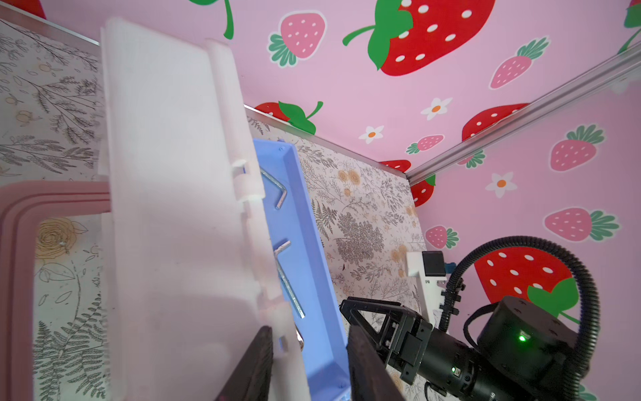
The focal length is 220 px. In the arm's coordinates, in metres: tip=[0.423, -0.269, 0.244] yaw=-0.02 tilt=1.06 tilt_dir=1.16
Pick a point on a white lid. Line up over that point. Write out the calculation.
White lid: pixel (173, 208)
Where the gripper would land: (298, 339)
Offset right in the picture ~ -0.060 m
Offset up in the picture ~ 0.049 m
Picture right, in the arm's axes = (cos(yaw), sin(yaw)) = (cos(-0.02), sin(-0.02)) = (1.000, -0.020)
Picture up, in the arm's axes = (-sin(yaw), cos(yaw)) = (0.020, 1.000)
Move = offset right * picture right + offset up * picture up = -0.060 * (1.000, -0.020) + 0.049 * (0.020, 1.000) = (-0.059, 0.050) m
Target = tip + move = (0.423, -0.269) + (-0.059, 0.050) = (0.364, -0.219) m
Distance to move = sqrt((-0.059)**2 + 0.050**2) = 0.077 m
Already lined up (within 0.02 m)? 0.077 >= 0.02, so no
